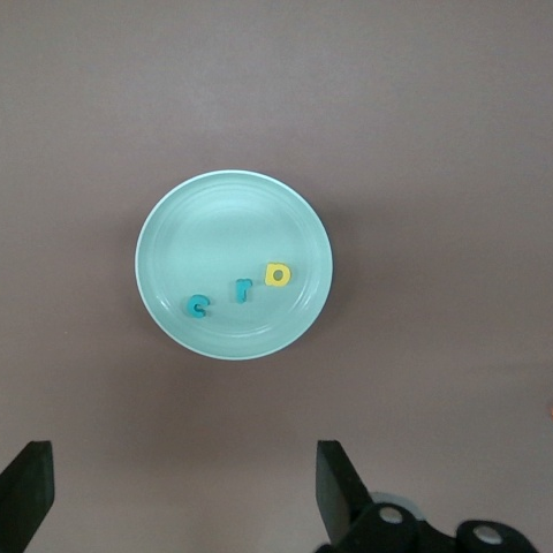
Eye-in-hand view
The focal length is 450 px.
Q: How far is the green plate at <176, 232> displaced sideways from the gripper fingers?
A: 2.9 cm to the left
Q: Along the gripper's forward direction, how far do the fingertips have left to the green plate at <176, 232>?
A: about 30.3 cm
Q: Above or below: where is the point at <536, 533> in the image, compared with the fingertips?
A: below
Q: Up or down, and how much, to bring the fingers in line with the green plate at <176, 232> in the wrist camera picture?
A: 8.7 cm up
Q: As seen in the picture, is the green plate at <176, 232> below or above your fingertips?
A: above
